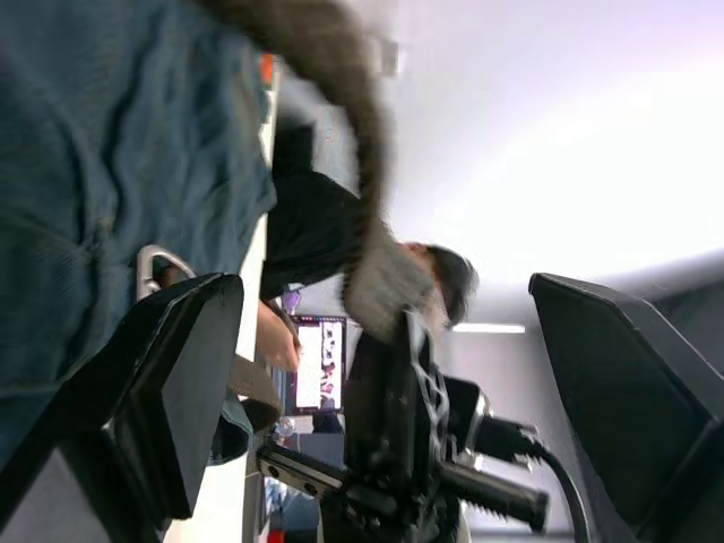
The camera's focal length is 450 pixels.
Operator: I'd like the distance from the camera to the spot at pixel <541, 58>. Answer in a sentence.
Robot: Measured from the camera, the spot at pixel <541, 58> is 838 millimetres away.
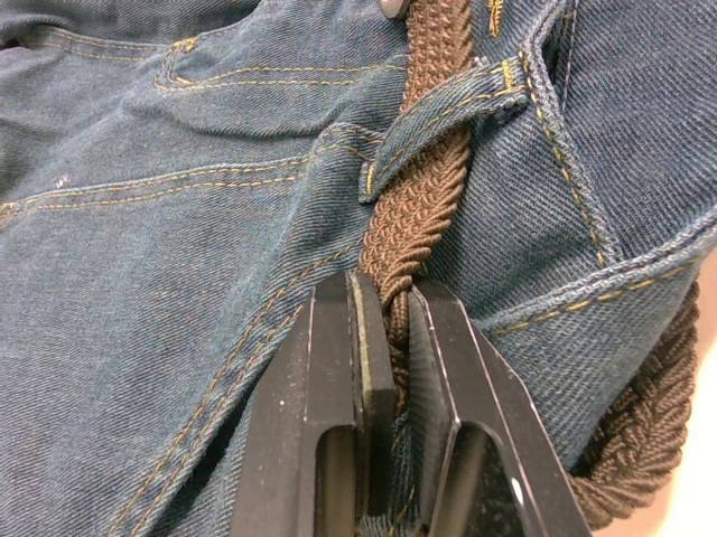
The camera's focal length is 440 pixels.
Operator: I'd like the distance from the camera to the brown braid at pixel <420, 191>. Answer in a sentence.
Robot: Measured from the camera, the brown braid at pixel <420, 191> is 107 millimetres away.
